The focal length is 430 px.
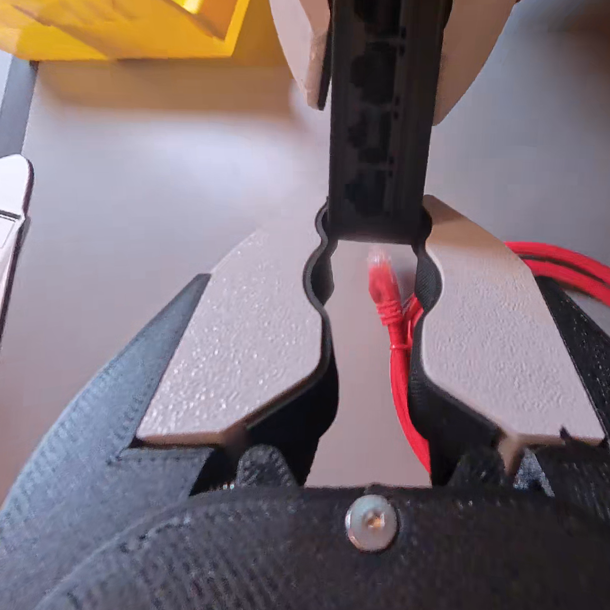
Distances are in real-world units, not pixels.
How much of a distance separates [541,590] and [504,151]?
0.193 meters

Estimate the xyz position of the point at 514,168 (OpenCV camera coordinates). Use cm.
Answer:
(10.4, -6.7, 18.7)

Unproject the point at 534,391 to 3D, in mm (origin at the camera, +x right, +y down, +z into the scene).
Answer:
(38, 14, 68)

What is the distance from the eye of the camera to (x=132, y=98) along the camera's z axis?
34.2cm

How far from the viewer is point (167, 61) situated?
32.8 cm

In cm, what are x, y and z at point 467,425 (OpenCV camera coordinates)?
(2.6, 1.8, 6.8)

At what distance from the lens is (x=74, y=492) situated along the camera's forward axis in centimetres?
6.7

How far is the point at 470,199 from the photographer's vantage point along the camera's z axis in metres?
0.198

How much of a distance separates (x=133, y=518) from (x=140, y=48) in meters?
0.352

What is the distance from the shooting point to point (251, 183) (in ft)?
0.891

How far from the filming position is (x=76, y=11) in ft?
0.904

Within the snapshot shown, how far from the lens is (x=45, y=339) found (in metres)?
0.352

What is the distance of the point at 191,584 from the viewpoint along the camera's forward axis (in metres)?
0.053

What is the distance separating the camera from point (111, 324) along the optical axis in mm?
319
